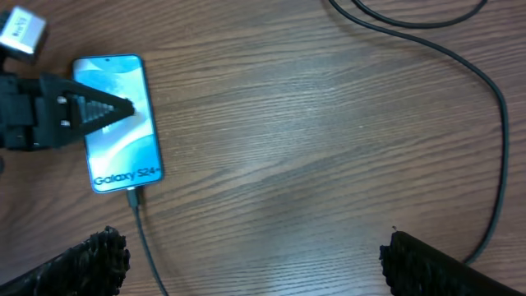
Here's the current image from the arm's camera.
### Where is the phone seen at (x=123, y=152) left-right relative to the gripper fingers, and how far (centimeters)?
Should be 16.3 cm to the left.

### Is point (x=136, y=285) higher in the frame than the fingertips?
No.

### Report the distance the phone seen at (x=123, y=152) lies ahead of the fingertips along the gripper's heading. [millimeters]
The phone seen at (x=123, y=152) is 210 mm ahead.

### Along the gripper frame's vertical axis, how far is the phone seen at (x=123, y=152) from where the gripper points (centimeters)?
You'd move 6.5 cm down.

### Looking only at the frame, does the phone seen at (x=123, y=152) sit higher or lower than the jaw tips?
In the frame, the phone seen at (x=123, y=152) appears higher than the jaw tips.

